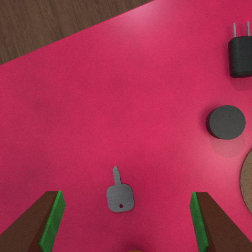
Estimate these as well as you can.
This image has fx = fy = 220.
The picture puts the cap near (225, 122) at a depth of 199 millimeters.
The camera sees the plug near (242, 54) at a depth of 201 millimeters.
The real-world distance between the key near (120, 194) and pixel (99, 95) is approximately 108 millimeters.
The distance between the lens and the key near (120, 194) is 231 millimeters.
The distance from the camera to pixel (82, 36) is 247 millimeters.
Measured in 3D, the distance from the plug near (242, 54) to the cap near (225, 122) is 66 millimeters.
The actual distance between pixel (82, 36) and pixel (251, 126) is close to 202 millimeters.
